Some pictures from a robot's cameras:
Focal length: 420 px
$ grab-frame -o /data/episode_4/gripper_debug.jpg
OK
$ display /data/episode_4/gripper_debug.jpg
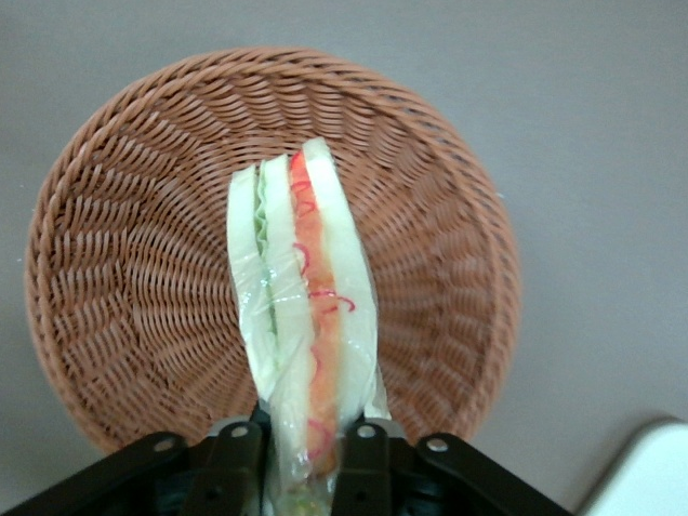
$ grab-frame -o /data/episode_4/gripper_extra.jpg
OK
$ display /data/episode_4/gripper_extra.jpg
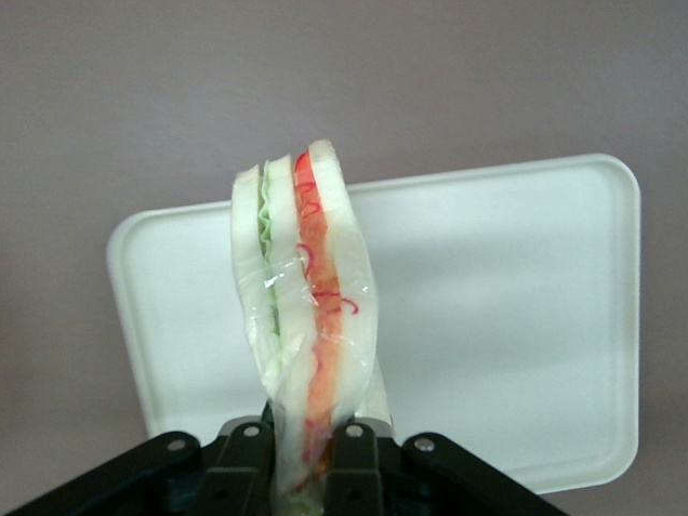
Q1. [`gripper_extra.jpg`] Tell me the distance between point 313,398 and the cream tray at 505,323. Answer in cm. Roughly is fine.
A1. 24

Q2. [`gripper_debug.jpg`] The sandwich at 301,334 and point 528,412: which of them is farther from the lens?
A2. point 528,412

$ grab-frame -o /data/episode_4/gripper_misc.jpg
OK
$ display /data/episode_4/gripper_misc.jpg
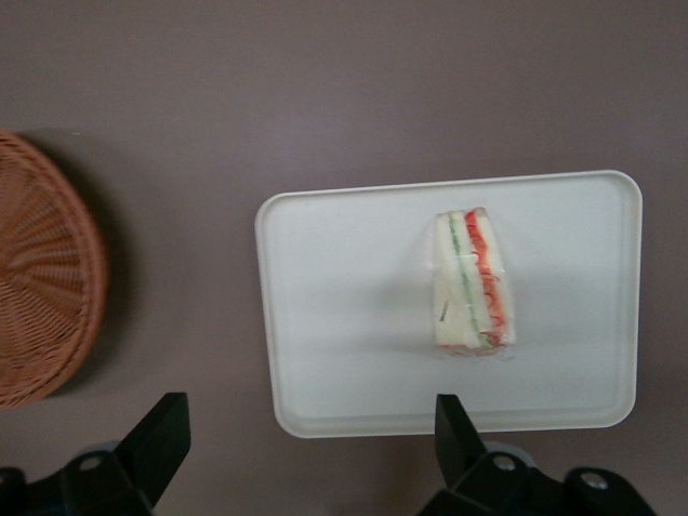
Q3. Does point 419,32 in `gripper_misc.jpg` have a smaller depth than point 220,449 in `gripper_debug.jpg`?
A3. No.

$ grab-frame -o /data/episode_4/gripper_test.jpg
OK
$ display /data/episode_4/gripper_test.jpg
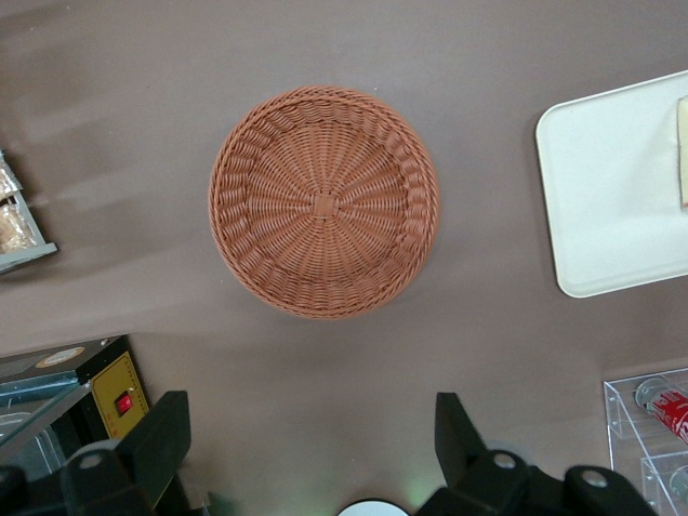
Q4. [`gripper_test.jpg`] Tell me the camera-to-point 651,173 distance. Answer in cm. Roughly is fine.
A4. 55

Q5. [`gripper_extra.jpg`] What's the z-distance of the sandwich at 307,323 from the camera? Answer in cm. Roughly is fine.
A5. 14

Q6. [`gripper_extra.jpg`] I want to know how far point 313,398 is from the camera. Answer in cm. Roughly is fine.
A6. 13

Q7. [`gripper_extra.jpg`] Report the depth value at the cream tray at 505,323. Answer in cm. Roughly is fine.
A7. 32

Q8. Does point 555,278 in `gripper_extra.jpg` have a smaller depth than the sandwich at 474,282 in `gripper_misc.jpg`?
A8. Yes.

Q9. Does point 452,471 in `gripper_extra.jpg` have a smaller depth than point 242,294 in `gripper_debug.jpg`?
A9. Yes.

